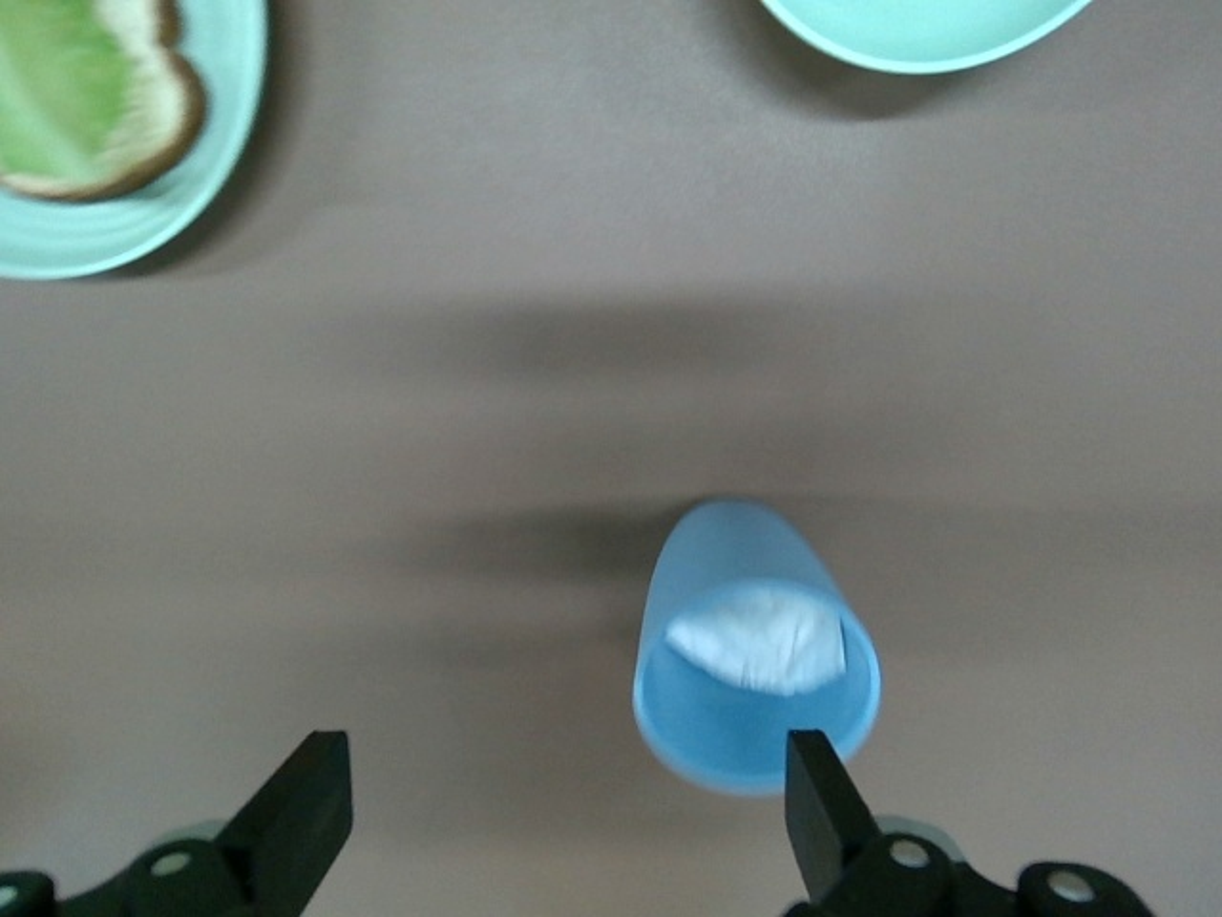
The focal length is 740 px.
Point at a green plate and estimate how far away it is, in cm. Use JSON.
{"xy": [48, 239], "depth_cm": 28.6}
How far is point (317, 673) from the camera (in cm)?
36.4
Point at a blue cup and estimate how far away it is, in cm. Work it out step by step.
Location: (739, 734)
Endpoints: (636, 719), (837, 590)
Size in pixels = sqrt((837 - 636)^2 + (719 - 590)^2) = 239 px
True size ≈ 8.1 cm
Distance = focal length * true size / size in pixels = 740 * 8.1 / 239 = 25.1 cm
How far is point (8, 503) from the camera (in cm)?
33.9
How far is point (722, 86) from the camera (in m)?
0.270
